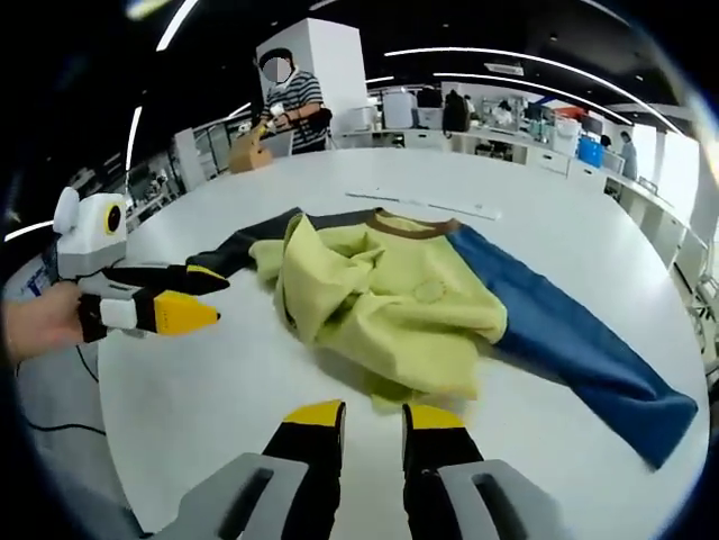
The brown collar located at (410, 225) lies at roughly 12.2 inches from the camera.
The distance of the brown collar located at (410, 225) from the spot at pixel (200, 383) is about 12.1 inches.
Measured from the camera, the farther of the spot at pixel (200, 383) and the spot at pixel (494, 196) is the spot at pixel (494, 196).
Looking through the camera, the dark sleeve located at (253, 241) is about 12.2 inches away.
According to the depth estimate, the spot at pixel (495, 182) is 17.9 inches from the camera.
